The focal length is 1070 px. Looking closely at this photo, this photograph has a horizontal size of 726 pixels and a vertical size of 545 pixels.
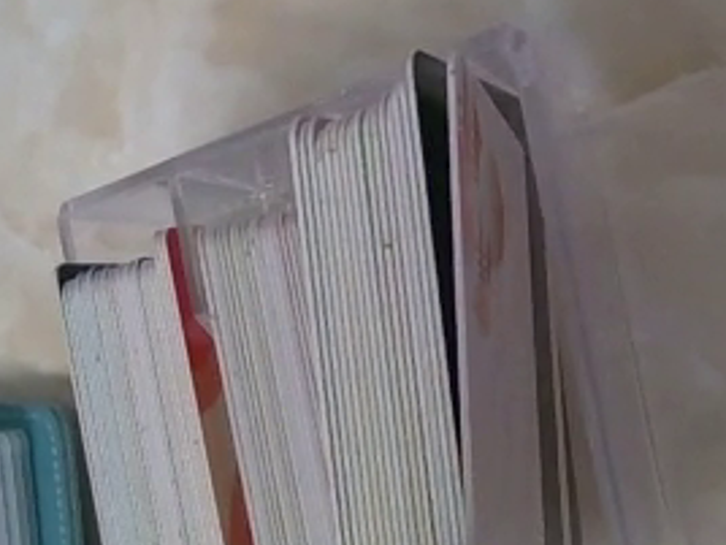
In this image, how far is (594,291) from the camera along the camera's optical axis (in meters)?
0.178

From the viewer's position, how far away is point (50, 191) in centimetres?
25.5

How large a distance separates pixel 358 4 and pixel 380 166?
8.4 centimetres

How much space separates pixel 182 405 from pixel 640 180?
81 millimetres

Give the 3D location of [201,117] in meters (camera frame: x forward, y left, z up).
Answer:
(0.227, 0.033, 0.033)

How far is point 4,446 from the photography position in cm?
24.8

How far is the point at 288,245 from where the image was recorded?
0.468 ft

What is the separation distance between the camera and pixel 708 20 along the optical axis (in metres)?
0.164

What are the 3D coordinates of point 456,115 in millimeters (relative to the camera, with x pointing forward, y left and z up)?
(118, -11, 18)

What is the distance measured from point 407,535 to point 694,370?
2.70 inches

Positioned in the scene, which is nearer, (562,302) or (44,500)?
(562,302)

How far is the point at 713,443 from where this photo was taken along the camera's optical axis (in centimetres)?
17.0

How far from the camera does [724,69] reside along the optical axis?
16.3 cm

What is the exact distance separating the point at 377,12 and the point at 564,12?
0.126 ft

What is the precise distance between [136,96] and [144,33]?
0.045ft

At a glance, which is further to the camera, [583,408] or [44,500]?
[44,500]

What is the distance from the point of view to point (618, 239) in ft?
0.577

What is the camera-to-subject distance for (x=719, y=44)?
0.536ft

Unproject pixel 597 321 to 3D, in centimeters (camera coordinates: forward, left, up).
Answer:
(17.8, -4.0, -0.8)

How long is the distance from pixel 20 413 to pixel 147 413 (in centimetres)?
10.2
